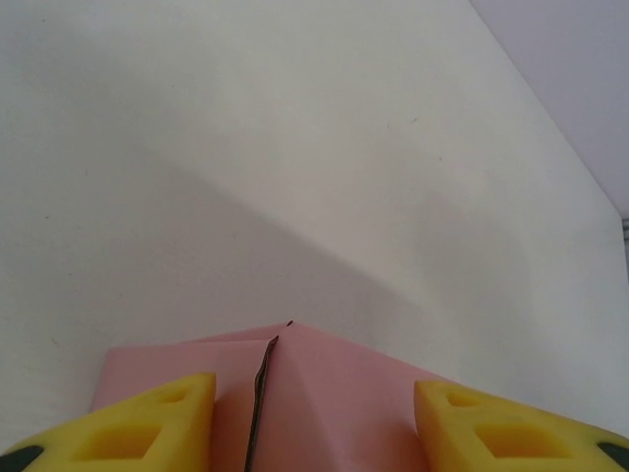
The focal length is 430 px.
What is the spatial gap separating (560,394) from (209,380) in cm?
44.8

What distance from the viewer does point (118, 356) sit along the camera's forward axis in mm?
155

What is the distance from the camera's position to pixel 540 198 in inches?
19.29

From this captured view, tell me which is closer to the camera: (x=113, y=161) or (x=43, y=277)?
(x=43, y=277)

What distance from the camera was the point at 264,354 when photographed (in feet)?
0.341

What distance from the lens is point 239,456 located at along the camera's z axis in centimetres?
8.9

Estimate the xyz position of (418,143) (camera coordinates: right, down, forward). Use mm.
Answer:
(81, -72, 334)

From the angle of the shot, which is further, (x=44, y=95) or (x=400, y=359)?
(x=400, y=359)

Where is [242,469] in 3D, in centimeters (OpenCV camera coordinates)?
(-1.5, 4.8, 8.8)

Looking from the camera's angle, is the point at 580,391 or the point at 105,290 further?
the point at 580,391

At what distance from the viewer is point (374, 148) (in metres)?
0.295

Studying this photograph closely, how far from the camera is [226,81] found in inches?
8.69

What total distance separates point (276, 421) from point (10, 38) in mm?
167

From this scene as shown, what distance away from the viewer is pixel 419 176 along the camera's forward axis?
1.068 feet

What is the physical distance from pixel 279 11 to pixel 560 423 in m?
0.259

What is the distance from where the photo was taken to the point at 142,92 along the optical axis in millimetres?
188
